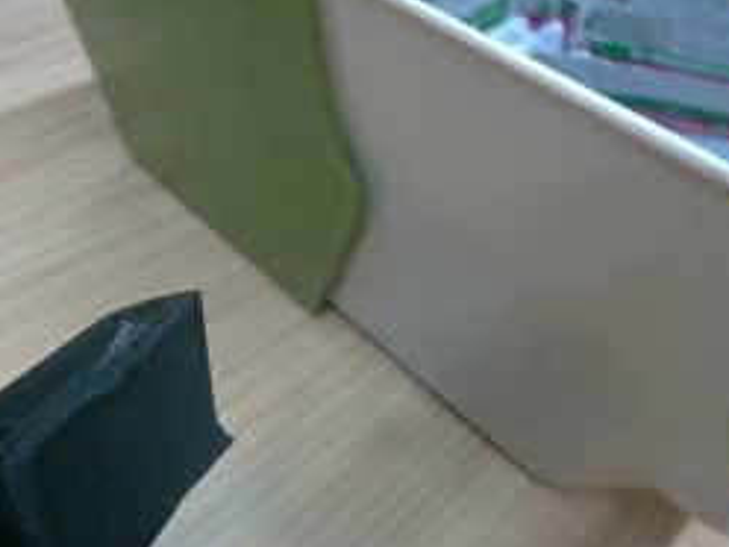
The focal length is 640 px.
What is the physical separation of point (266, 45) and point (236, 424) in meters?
0.102

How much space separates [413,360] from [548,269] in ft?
0.250

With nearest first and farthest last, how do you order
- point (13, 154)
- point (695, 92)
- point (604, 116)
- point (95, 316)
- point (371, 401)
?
1. point (604, 116)
2. point (695, 92)
3. point (371, 401)
4. point (95, 316)
5. point (13, 154)

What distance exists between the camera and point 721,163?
78 mm

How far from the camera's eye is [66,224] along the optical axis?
0.247 m

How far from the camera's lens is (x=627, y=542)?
15.3 centimetres

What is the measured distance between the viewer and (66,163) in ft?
0.888

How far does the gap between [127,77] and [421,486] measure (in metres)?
0.158

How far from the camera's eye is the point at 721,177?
7.7 centimetres

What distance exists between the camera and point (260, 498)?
170 millimetres

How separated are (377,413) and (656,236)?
0.114 meters

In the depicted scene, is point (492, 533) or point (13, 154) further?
point (13, 154)

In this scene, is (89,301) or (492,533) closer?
(492,533)

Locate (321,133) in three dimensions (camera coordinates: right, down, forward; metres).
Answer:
(-0.009, -0.030, 0.141)

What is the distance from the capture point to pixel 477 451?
0.569ft

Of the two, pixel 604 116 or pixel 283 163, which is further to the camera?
pixel 283 163

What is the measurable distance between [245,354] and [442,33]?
127 mm

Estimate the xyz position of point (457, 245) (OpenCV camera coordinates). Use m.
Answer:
(0.020, -0.006, 0.132)

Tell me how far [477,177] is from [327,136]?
0.039m

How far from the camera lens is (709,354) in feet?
0.304

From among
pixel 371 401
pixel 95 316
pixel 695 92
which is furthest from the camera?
pixel 95 316

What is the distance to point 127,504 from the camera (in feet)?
0.248

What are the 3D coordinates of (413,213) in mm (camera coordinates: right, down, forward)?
(11, -13, 138)
